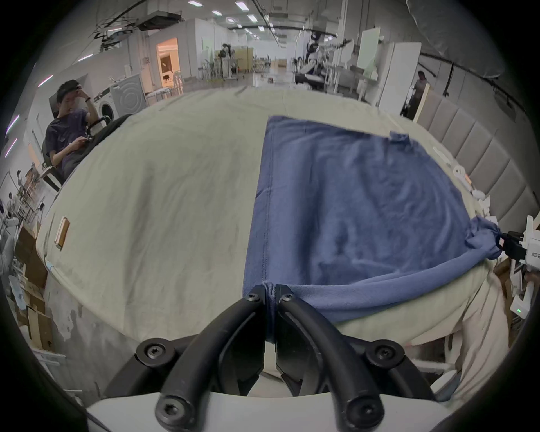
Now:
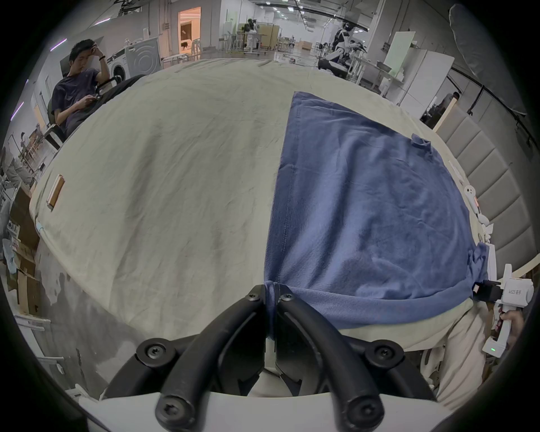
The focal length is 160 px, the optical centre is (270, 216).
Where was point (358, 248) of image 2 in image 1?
[335, 253]
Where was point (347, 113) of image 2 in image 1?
[319, 128]
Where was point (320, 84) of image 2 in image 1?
[294, 103]
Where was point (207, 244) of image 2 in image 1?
[200, 268]
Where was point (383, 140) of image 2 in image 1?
[358, 145]
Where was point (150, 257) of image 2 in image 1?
[155, 283]
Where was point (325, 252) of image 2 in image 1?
[303, 262]
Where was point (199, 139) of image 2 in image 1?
[186, 177]
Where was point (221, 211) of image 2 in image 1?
[209, 239]
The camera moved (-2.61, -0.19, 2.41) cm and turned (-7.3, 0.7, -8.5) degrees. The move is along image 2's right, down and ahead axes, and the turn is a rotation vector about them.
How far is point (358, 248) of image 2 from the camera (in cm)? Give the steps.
In image 1: (335, 253)
Lens distortion: too large to triangulate
Depth ≈ 15.1 cm
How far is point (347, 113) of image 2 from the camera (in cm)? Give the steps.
In image 1: (319, 128)
Lens distortion: too large to triangulate
Depth ≈ 30.6 cm
